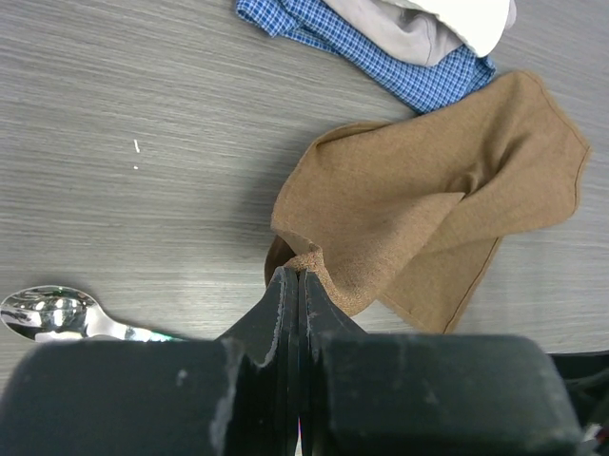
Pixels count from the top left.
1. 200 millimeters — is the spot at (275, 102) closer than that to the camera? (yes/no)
No
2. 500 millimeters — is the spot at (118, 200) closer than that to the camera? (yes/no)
Yes
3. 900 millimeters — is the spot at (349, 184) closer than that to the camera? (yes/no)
Yes
